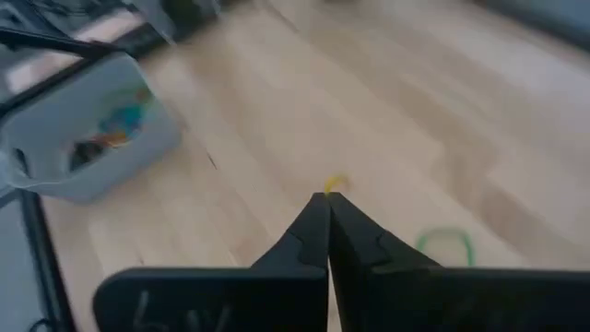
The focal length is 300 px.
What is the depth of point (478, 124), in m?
0.378
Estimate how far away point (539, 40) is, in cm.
42.7
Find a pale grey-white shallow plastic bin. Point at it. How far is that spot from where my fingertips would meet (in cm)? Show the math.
Where the fingertips would meet: pixel (323, 217), depth ≈ 10.9 cm
Pale grey-white shallow plastic bin: pixel (58, 119), depth ≈ 44.0 cm
Forward = object depth - fingertip depth = 44.0 - 10.9 = 33.1 cm
Right of the fingertips ≈ -35.8 cm
Down from the fingertips ≈ -8.7 cm
Distance = sqrt(forward^2 + right^2 + down^2) = sqrt(33.1^2 + (-35.8)^2 + (-8.7)^2) = 49.5 cm
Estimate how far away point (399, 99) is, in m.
0.417
